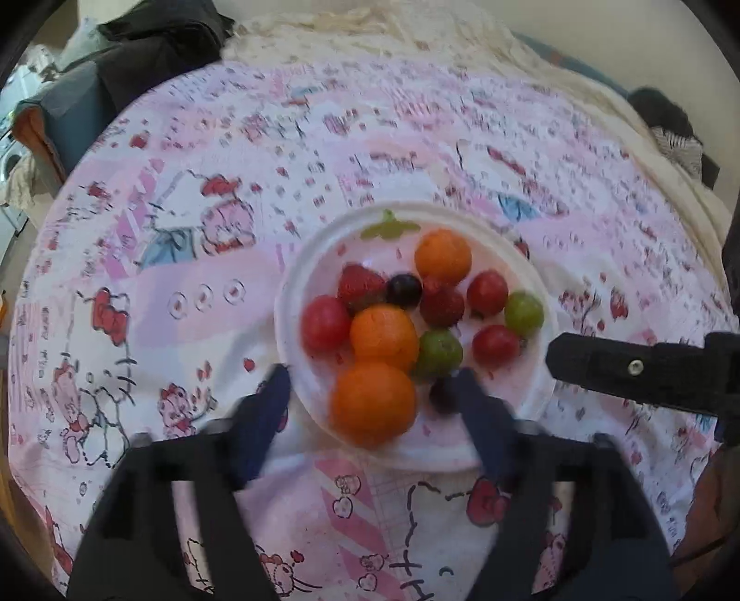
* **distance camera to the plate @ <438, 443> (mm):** 145
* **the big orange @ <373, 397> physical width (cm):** 4.0
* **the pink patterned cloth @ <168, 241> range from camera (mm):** 176
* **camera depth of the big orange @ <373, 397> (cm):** 11.9
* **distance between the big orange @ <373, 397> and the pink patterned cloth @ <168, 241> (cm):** 18.9
